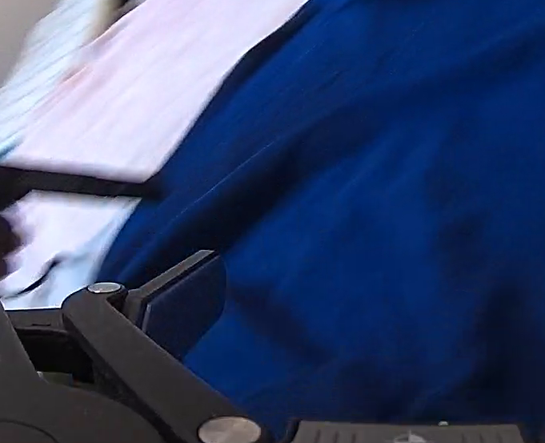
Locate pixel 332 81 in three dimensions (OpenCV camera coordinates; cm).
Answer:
(3.5, -8.4, 35.2)

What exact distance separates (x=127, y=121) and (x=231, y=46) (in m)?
0.131

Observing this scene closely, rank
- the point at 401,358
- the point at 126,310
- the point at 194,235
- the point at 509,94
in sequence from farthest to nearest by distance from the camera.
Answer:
the point at 194,235 > the point at 509,94 > the point at 401,358 > the point at 126,310

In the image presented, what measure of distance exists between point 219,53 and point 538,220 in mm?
386

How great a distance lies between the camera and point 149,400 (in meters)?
0.070

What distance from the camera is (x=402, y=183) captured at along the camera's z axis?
0.860 feet

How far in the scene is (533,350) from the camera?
0.577 feet

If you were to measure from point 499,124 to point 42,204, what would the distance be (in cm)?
48.2

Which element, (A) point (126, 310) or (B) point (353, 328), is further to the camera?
(B) point (353, 328)

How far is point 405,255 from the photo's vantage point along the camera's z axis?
234mm

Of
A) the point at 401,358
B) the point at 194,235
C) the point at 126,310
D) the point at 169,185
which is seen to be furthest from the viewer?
the point at 169,185

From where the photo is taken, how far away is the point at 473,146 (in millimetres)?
245

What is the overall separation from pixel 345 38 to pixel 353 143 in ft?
0.346

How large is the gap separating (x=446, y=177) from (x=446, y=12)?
12.9 cm

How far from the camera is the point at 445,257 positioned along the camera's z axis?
22.0cm

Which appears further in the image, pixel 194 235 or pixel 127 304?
pixel 194 235

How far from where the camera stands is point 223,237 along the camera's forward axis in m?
0.327

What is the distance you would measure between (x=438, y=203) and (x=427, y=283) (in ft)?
0.130

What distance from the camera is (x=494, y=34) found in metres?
0.279

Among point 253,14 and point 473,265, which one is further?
point 253,14

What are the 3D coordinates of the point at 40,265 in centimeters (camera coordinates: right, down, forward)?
(-20.4, 4.4, 49.5)

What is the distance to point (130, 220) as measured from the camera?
41.9cm

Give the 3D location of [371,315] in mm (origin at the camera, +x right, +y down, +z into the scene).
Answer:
(37, 37, 229)
